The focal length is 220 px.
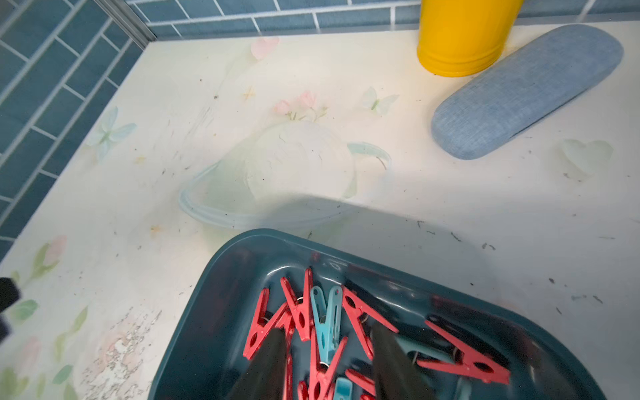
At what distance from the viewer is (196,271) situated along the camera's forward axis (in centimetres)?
26.5

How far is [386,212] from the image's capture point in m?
0.227

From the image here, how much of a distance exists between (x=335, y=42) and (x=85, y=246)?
468 millimetres

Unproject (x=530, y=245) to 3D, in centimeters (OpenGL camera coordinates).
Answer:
(17.1, -2.9, -18.5)

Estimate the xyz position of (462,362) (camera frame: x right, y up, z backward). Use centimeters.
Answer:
(10.1, -10.4, -16.2)

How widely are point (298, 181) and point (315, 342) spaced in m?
0.158

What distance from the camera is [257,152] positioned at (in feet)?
0.997

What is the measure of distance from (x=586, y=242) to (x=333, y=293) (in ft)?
0.668

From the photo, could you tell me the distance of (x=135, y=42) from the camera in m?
0.500

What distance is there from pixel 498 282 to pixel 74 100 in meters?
0.730

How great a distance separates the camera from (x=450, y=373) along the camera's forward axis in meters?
0.168

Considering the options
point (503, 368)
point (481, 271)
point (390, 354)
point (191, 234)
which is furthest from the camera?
point (191, 234)

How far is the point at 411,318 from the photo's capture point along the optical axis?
0.187 meters

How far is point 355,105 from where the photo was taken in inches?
11.28

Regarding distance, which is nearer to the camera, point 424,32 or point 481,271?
point 481,271

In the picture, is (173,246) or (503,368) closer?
(503,368)

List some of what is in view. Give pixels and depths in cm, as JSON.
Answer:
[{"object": "box", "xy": [222, 277], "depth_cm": 19.1}, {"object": "light blue oblong case", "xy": [526, 90], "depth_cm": 19.4}, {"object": "blue clothespin", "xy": [325, 318], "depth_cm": 19.9}]

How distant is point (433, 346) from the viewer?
176 mm
